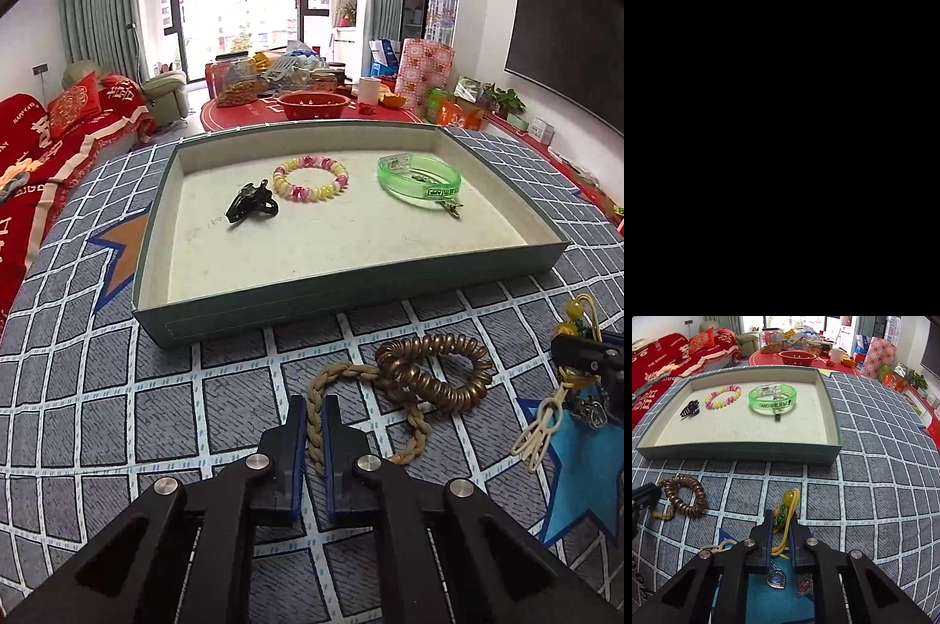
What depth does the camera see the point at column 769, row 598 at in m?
Roughly 0.088 m
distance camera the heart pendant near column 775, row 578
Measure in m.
Roughly 0.096 m
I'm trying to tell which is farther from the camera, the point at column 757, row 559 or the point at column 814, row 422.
The point at column 814, row 422
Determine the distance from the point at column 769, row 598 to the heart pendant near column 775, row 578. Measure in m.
Roughly 0.023 m
